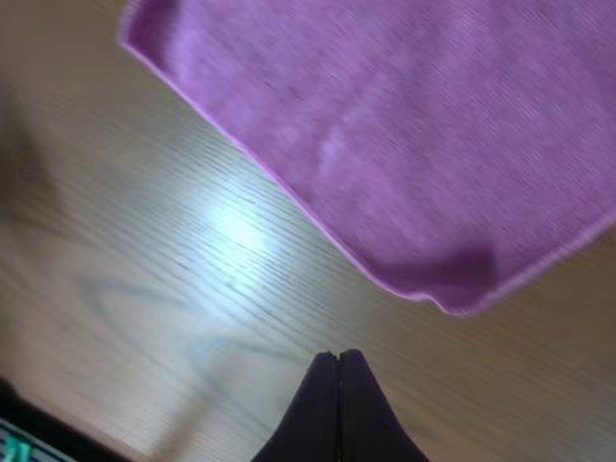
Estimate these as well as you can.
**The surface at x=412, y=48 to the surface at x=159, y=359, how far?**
About 301 mm

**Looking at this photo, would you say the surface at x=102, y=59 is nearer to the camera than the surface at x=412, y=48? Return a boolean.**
False

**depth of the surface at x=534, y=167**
About 227 mm

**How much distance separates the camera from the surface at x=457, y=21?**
About 214 mm

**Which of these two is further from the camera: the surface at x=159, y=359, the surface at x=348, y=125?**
The surface at x=159, y=359

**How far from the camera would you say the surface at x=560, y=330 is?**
About 253 mm

